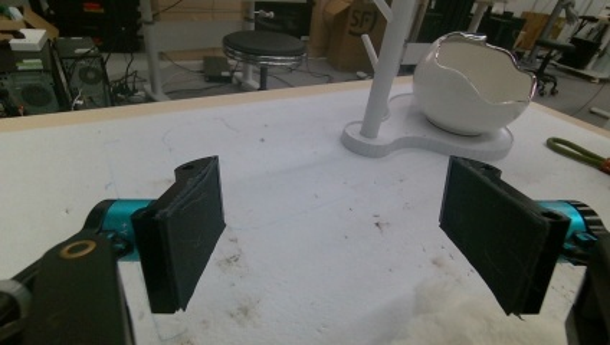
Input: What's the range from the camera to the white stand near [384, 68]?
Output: Approximately 30.9 centimetres.
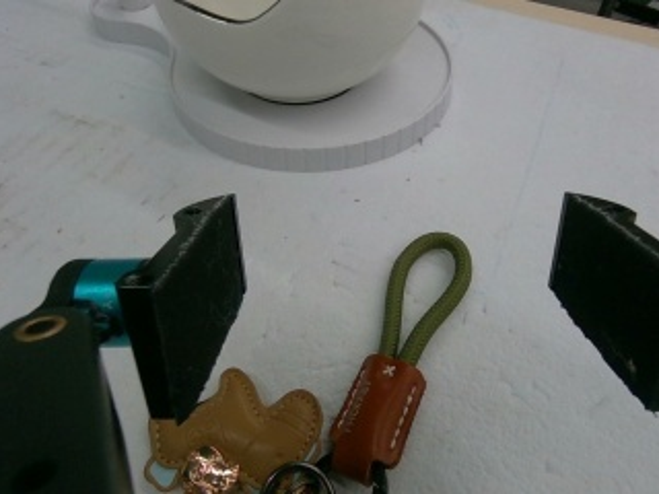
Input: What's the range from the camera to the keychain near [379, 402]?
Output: Approximately 14.0 centimetres.
